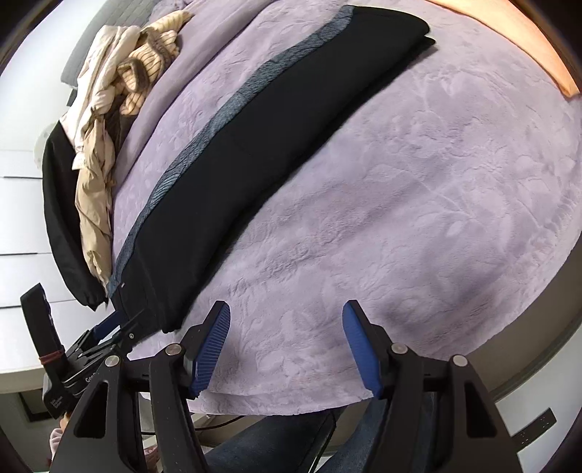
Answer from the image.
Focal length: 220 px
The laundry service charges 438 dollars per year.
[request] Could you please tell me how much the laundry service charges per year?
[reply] 438 dollars
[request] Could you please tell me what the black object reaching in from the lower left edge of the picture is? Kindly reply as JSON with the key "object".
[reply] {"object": "robotic gripper"}
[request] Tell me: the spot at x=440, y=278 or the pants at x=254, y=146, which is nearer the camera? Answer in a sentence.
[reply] Comparing how far the spot at x=440, y=278 and the pants at x=254, y=146 are from the camera, the nearer is the spot at x=440, y=278.
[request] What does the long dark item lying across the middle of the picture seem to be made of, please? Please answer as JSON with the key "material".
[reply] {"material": "fabric"}
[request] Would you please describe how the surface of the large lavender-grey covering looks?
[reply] It has a mottled, softly crinkled look with lighter and darker patches.
